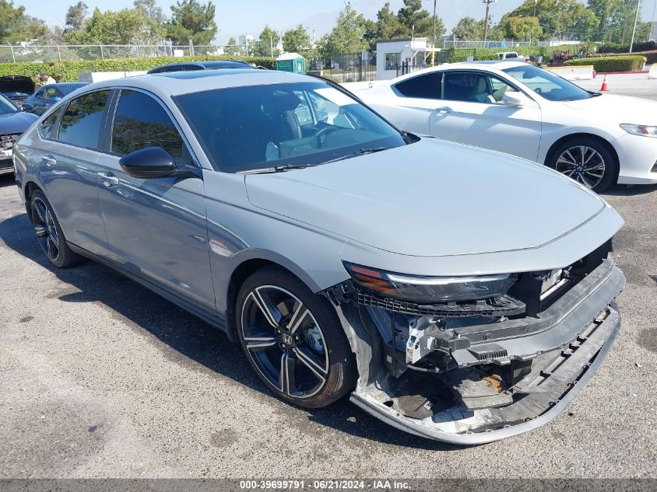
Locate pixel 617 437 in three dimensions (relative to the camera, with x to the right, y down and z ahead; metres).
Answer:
(1.43, 0.95, 2.80)

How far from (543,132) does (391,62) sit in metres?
35.7

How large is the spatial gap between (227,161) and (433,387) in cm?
171

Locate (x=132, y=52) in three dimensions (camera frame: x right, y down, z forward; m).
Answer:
(-13.22, -13.09, 38.13)

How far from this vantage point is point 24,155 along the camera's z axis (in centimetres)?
535

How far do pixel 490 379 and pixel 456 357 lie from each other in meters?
0.45

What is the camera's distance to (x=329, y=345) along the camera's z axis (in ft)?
9.01

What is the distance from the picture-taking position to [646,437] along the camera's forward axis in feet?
9.13

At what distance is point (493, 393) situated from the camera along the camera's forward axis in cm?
264

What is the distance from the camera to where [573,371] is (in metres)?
2.83

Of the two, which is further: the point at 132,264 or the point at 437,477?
the point at 132,264

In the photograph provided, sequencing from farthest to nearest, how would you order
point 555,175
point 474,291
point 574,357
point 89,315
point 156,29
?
1. point 156,29
2. point 89,315
3. point 555,175
4. point 574,357
5. point 474,291

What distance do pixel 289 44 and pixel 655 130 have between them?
6290 centimetres

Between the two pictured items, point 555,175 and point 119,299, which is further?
point 119,299

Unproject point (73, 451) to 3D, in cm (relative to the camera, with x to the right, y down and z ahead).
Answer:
(-130, 105, 289)

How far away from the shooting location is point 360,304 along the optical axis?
8.40ft

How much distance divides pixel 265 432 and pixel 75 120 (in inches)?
124

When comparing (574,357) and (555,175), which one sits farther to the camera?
(555,175)

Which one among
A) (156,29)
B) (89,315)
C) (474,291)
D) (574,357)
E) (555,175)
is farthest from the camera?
(156,29)

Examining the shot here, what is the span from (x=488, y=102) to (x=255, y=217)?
5425 millimetres

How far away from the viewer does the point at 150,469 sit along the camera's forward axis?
2.73 m

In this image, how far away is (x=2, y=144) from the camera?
8847 mm

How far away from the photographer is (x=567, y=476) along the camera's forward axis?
2.56 metres
